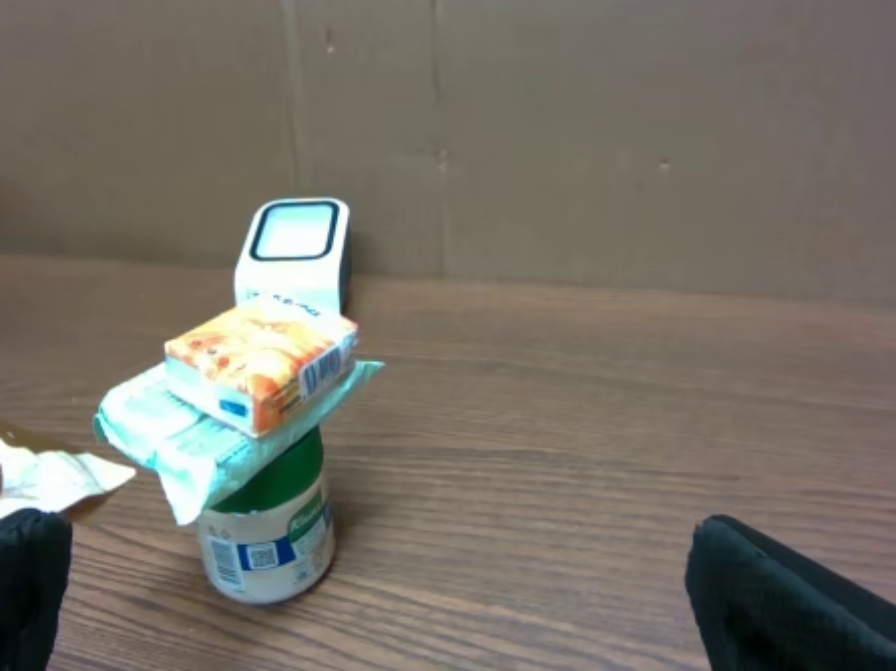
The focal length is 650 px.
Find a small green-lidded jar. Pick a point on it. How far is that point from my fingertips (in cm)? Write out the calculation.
Where the fingertips would meet: at (378, 546), depth ≈ 9.5 cm
Small green-lidded jar: at (264, 527), depth ≈ 28.9 cm
Forward = object depth − fingertip depth = 28.9 − 9.5 = 19.4 cm
Right of the fingertips ≈ -5.1 cm
Down from the fingertips ≈ 6.3 cm
Straight-line distance = √(forward² + right² + down²) = √(19.4² + (-5.1)² + 6.3²) = 21.0 cm
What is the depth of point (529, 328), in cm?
54.6
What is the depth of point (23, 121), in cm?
76.0
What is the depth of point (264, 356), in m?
0.271
